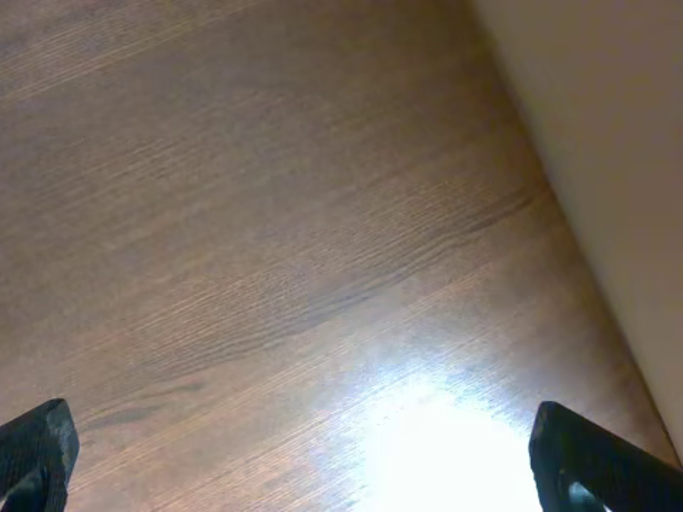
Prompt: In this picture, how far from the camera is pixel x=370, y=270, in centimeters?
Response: 42 cm

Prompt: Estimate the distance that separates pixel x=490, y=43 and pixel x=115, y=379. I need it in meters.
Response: 0.45 m

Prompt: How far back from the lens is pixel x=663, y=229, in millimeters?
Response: 382 mm

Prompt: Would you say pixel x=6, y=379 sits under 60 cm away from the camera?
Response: yep

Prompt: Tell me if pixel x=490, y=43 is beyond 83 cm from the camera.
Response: nope

